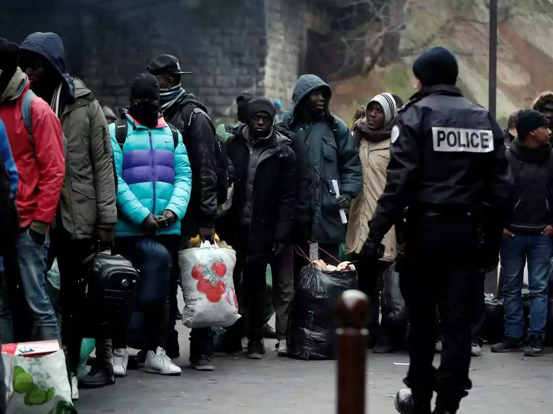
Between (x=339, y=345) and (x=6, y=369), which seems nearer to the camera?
(x=339, y=345)

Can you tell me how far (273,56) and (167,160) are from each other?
15.8 meters

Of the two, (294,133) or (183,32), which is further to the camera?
(183,32)

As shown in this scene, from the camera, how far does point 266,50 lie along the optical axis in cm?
2300

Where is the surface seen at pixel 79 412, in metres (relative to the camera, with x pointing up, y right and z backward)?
(-1.18, -1.13, -6.56)

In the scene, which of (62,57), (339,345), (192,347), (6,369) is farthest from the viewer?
(192,347)

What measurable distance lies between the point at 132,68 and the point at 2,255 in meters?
18.7

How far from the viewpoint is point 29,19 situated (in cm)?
2317

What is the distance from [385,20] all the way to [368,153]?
58.5ft

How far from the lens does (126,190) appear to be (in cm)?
759

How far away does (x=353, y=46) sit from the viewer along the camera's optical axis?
26.5 meters

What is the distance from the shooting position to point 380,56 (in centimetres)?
2660

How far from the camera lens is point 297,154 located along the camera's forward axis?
29.0ft

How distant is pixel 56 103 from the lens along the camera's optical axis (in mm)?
6922

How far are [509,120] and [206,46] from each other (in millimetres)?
12694

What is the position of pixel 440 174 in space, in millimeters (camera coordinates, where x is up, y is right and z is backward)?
(174, 864, -6022)

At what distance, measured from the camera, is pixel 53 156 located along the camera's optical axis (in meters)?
6.34

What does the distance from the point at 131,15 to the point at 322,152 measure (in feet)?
48.9

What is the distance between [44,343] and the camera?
5.76 metres

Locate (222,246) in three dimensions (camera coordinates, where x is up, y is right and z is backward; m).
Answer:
(-0.29, -0.39, -8.25)

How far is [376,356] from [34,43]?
3.73 metres

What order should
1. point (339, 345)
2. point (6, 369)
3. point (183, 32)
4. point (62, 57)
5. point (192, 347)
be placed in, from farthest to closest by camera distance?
point (183, 32)
point (192, 347)
point (62, 57)
point (6, 369)
point (339, 345)

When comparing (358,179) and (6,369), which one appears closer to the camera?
(6,369)
